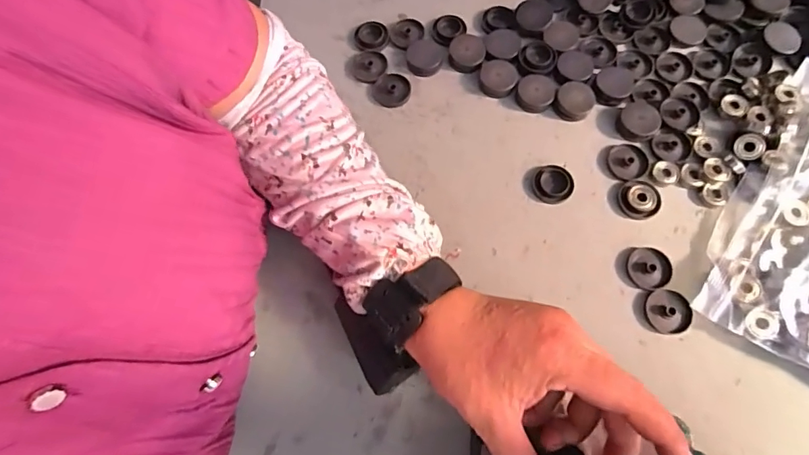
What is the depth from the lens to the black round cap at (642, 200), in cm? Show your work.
Edges: (617, 200), (661, 200)
Actual span across the view ≈ 3.7 cm
Apparent span = 661 - 617 = 44 px
Focal length ≈ 470 px
Depth = focal length · actual span / apparent span = 470 · 3.7 / 44 = 39.5 cm
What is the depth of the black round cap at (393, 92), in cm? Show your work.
Edges: (370, 90), (411, 90)
Actual span across the view ≈ 3.7 cm
Apparent span = 411 - 370 = 41 px
Depth = focal length · actual span / apparent span = 470 · 3.7 / 41 = 42.4 cm
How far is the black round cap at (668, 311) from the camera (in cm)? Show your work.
Edges: (644, 311), (692, 311)
Actual span across the view ≈ 3.7 cm
Apparent span = 692 - 644 = 48 px
Depth = focal length · actual span / apparent span = 470 · 3.7 / 48 = 36.2 cm
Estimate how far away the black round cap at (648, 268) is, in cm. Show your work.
Edges: (625, 268), (672, 268)
Actual span across the view ≈ 3.7 cm
Apparent span = 672 - 625 = 47 px
Depth = focal length · actual span / apparent span = 470 · 3.7 / 47 = 37.0 cm
